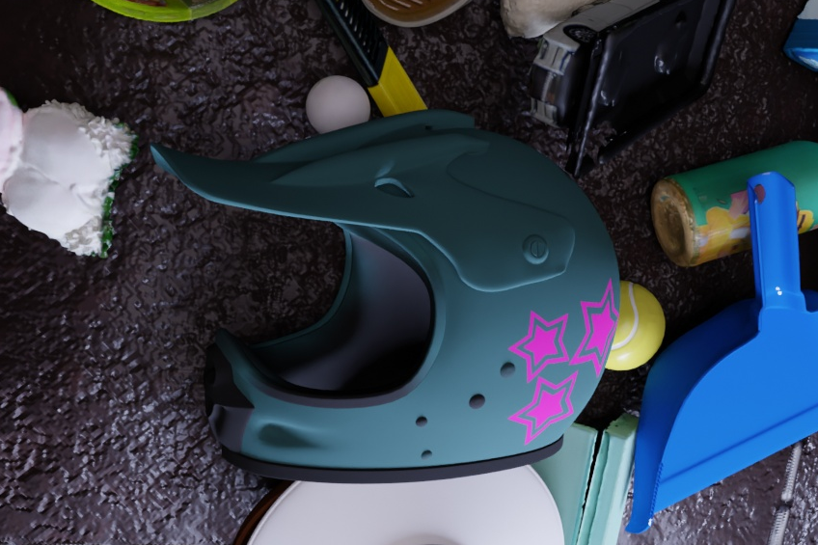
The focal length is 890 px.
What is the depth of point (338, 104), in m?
0.544
